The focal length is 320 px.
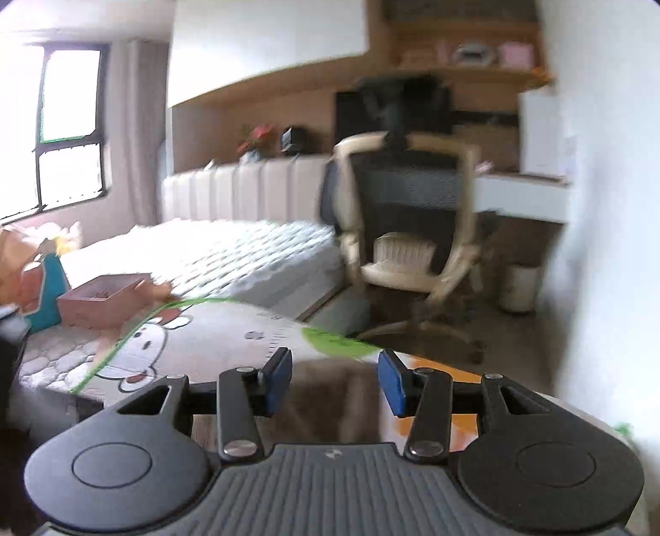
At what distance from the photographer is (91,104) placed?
6.492 feet

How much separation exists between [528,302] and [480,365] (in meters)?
0.662

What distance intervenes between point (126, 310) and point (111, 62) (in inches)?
114.48

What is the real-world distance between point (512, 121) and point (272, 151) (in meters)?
1.497

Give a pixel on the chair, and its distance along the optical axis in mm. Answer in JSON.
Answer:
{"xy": [410, 232], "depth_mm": 1032}

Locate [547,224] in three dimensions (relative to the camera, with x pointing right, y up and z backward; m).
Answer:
(1.139, 0.246, -1.379)

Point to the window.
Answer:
[67,122]

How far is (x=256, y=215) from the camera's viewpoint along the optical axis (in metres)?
1.673

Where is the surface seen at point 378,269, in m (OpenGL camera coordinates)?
(0.162, -0.005, -1.064)

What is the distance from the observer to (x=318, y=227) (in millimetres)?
1389

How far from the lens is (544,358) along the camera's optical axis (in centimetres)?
115.3

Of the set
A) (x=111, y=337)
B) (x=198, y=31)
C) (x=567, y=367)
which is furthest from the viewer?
(x=198, y=31)

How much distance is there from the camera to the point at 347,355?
1.375ft

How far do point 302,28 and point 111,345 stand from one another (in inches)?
66.17

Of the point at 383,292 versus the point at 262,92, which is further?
the point at 262,92

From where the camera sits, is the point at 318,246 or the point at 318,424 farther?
the point at 318,246

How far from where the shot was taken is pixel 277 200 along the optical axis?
1593 millimetres

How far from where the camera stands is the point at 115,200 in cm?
242.8

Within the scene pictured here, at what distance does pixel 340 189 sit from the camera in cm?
110.1
